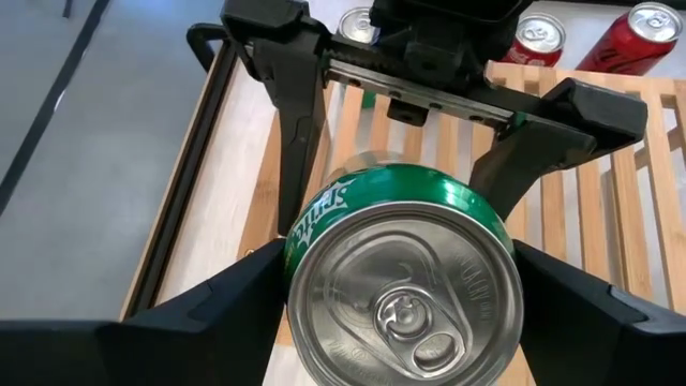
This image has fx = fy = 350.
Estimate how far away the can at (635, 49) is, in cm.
37.4
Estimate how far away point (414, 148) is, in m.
0.279
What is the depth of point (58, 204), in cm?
139.0
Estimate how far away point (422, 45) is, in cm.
14.2
